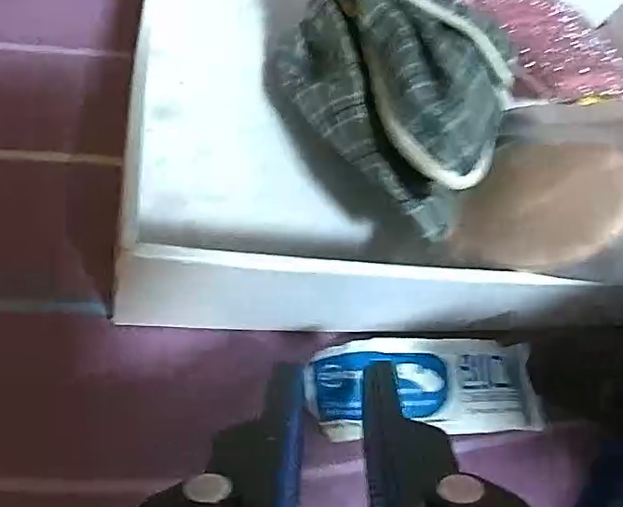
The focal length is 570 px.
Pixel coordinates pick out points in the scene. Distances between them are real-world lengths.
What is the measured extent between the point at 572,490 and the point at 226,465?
0.404ft

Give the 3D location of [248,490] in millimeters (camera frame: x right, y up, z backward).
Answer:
(-10, -36, -82)

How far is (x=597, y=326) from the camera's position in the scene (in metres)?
0.19

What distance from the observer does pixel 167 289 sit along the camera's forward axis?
0.11 meters

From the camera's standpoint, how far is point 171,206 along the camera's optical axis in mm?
149

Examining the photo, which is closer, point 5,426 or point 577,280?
point 5,426

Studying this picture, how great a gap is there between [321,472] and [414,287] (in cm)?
5.0

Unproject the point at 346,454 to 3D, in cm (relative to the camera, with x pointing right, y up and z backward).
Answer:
(0.9, -5.0, -13.6)

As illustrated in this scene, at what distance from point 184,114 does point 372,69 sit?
0.189 feet

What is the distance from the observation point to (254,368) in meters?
0.14

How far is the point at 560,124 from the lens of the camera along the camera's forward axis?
158 millimetres

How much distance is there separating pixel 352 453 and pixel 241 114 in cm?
10.5

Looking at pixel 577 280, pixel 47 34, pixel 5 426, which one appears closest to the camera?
pixel 5 426

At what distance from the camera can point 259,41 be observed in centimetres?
19.2

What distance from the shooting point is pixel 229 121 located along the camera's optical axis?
0.17 metres

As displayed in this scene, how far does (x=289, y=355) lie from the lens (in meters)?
0.14

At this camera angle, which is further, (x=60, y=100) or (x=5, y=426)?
(x=60, y=100)

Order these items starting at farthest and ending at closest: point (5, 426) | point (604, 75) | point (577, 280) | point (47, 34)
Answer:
point (604, 75), point (47, 34), point (577, 280), point (5, 426)

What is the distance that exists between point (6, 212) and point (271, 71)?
10.0 centimetres

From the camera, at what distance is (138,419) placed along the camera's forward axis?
122 millimetres

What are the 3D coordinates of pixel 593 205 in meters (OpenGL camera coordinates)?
(0.070, 0.011, -0.129)

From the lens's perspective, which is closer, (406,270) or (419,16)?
(406,270)

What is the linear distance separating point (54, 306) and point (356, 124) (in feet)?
0.29
